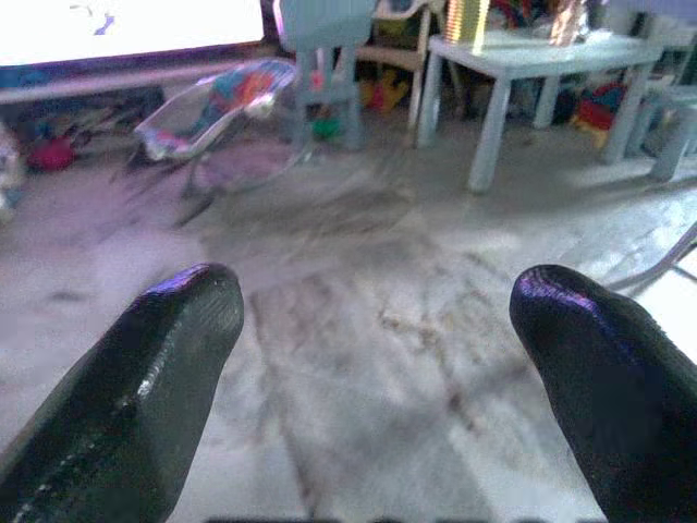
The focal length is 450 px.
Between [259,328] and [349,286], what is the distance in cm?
27.8

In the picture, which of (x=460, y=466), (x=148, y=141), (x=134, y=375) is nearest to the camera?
(x=134, y=375)

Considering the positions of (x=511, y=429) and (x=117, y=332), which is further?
(x=511, y=429)

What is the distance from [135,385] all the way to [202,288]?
0.082 ft

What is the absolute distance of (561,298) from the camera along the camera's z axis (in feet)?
0.28

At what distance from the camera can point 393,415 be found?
936mm

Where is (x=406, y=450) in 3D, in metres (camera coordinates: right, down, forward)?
(0.109, 0.375, 0.878)

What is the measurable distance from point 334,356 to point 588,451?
3.289 ft

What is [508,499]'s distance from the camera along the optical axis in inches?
31.83

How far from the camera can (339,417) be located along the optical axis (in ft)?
3.06

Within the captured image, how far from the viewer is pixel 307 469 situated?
853 millimetres

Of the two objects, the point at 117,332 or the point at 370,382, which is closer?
the point at 117,332

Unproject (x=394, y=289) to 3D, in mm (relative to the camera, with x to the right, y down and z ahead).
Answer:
(120, 79, 1241)

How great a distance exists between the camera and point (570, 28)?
1604mm

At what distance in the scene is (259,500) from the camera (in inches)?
31.86

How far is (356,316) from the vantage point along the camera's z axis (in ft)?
3.81

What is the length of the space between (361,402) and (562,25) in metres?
1.51

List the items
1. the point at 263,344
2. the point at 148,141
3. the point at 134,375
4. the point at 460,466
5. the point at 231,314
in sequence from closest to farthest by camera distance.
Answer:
the point at 134,375 < the point at 231,314 < the point at 460,466 < the point at 263,344 < the point at 148,141

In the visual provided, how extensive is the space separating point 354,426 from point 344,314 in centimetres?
32.1

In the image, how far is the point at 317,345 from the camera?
108.1 cm

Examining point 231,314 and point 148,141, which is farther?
point 148,141

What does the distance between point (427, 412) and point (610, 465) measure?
92.6 centimetres

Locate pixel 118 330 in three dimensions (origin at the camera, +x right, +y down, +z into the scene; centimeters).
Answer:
(-3.7, 1.1, 7.0)
